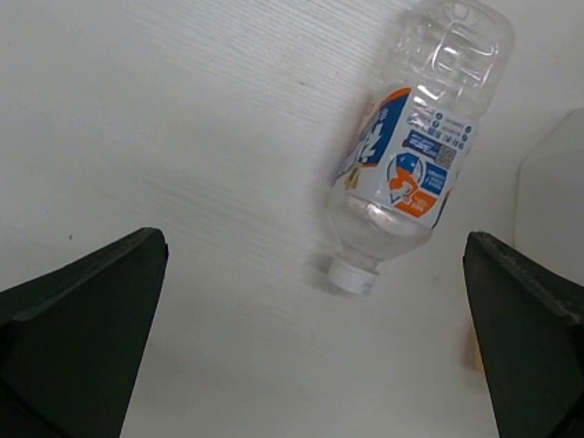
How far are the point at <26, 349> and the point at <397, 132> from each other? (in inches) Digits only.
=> 10.1
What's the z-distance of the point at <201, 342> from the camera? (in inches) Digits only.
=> 15.0
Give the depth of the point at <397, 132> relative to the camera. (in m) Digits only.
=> 0.314
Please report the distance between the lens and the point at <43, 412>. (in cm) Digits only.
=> 9.7
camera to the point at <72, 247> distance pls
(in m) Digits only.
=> 0.359
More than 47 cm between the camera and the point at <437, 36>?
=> no
